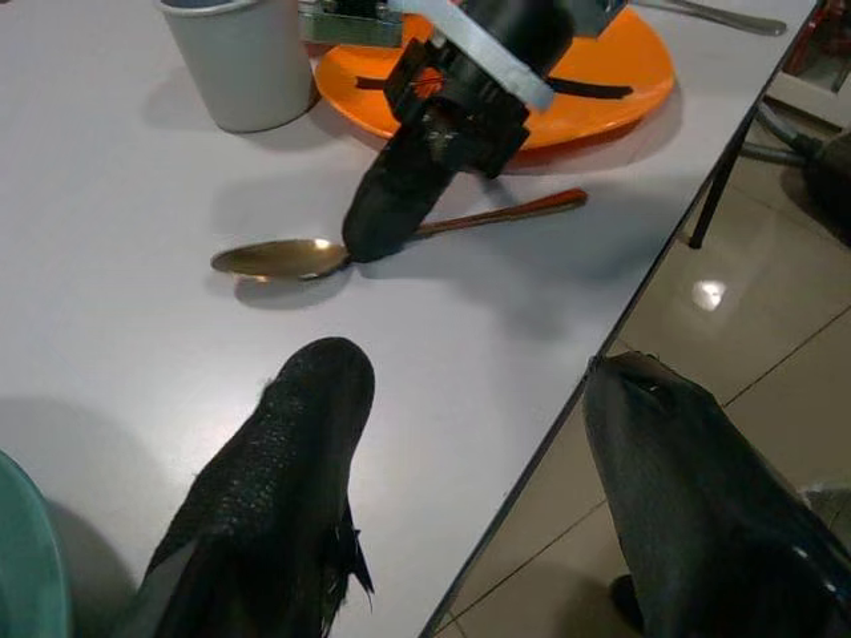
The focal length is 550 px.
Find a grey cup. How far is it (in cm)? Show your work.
Location: (246, 60)
Endpoints: (189, 70), (304, 46)
Apparent size = √((304 − 189)² + (70 − 46)²) = 117 px
Real size ≈ 7.3 cm
Depth = focal length × real size ÷ apparent size = 550 × 7.3 ÷ 117 = 34.3 cm
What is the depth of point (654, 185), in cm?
29.8
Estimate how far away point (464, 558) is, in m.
0.19
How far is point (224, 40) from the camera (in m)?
0.31
